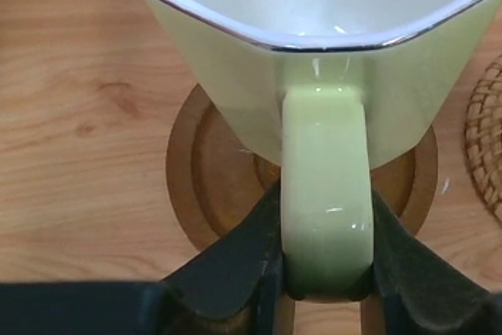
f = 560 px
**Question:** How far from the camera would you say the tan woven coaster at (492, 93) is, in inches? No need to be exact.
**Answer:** The depth is 10 inches.

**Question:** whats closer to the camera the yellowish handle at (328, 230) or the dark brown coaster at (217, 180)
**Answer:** The yellowish handle is the nearer one.

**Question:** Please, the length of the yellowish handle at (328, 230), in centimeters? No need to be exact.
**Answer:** I'd guess 4 centimeters.

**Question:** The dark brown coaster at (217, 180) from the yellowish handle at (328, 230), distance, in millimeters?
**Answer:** Looks like 131 millimeters.

